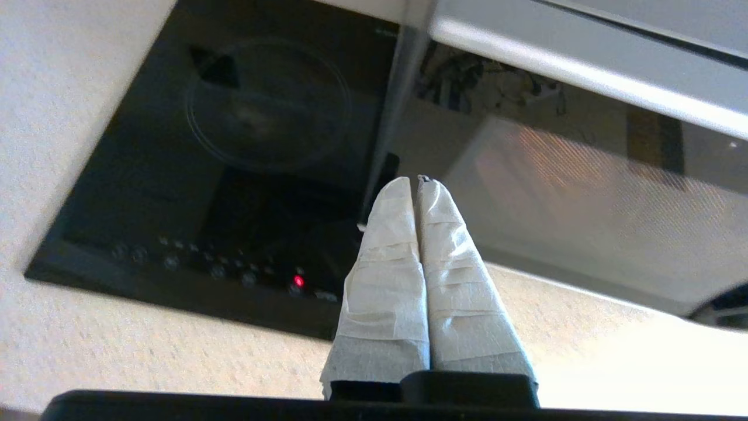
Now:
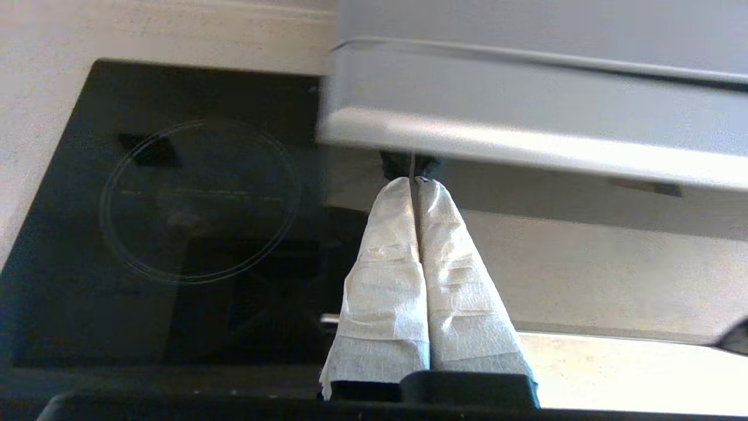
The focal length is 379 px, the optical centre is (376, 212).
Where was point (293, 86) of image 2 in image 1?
[363, 23]
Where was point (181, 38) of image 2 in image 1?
out of view
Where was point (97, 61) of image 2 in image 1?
out of view
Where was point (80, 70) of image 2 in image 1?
out of view
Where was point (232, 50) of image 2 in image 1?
out of view
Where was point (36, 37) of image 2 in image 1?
out of view
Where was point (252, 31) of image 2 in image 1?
out of view
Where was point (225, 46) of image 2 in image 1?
out of view
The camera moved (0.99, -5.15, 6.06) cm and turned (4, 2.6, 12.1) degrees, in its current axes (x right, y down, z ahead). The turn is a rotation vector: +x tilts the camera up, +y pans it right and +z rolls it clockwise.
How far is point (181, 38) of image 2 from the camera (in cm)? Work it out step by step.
Same point in image 1: out of view, so can't triangulate
Depth by eye ≈ 43.8 cm
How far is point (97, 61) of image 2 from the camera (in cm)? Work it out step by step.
Same point in image 1: out of view, so can't triangulate
Depth by eye ≈ 41.8 cm
